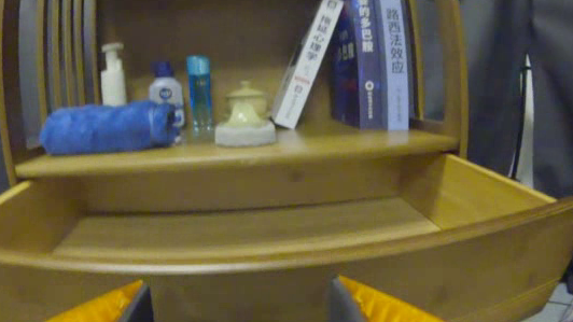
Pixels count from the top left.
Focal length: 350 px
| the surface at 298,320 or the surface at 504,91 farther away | The surface at 504,91 |
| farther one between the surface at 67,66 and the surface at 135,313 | The surface at 67,66 |
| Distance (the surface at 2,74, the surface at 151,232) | 29.0 centimetres |
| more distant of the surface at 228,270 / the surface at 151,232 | The surface at 151,232 |
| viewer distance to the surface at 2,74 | 28.0 centimetres |
